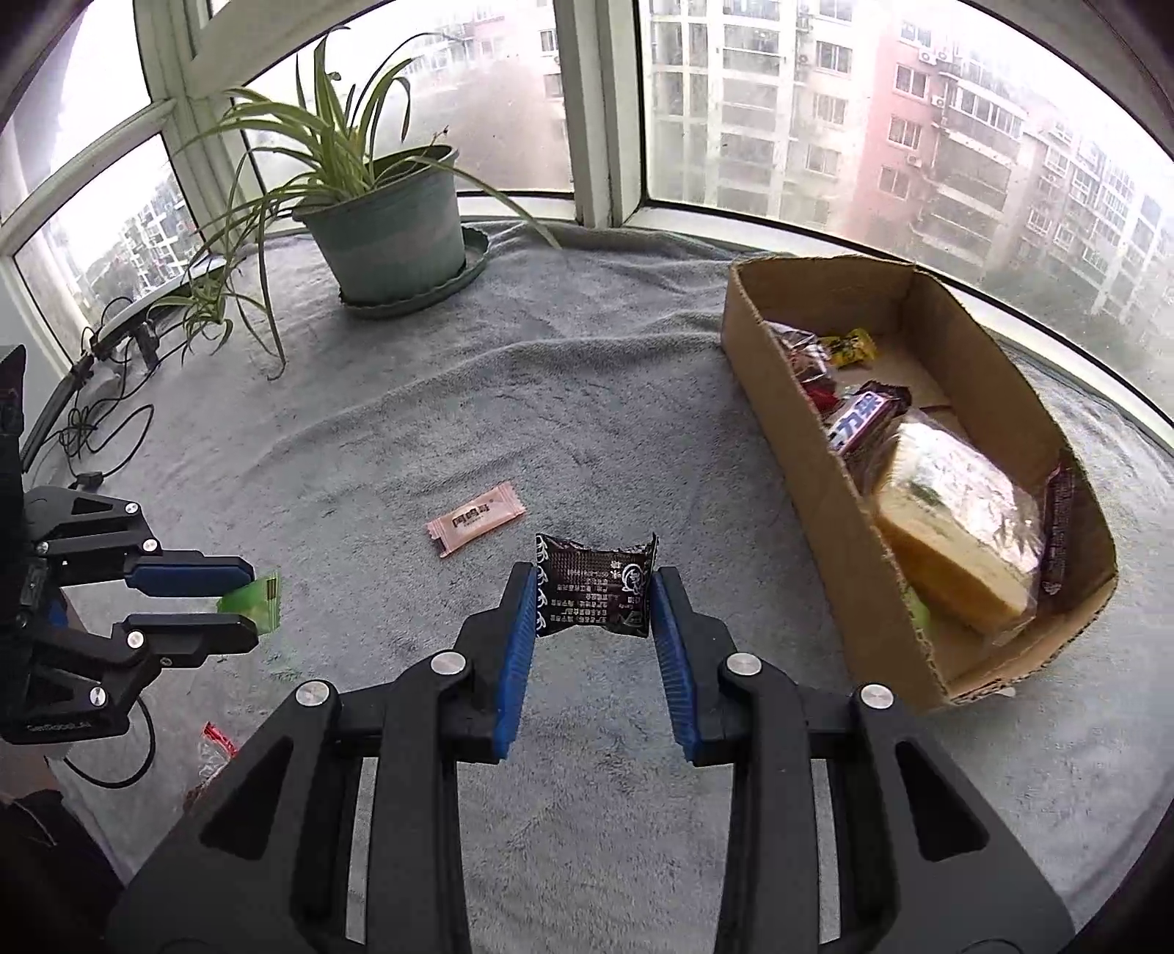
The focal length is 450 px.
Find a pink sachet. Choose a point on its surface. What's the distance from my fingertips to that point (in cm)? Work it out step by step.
Where the fingertips would meet: pixel (593, 588), depth ≈ 12.9 cm
Pink sachet: pixel (499, 505), depth ≈ 22.1 cm
Forward = object depth - fingertip depth = 22.1 - 12.9 = 9.2 cm
Right of the fingertips ≈ -4.6 cm
Down from the fingertips ≈ -1.6 cm
Straight-line distance = sqrt(forward^2 + right^2 + down^2) = sqrt(9.2^2 + (-4.6)^2 + (-1.6)^2) = 10.4 cm
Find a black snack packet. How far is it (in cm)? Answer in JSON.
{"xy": [585, 588], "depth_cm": 11.5}
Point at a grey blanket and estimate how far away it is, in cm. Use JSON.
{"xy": [577, 376], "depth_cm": 27.5}
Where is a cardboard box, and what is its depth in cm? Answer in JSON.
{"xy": [935, 349], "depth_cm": 24.2}
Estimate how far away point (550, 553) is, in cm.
11.7
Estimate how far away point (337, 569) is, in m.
0.206
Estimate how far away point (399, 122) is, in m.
0.387
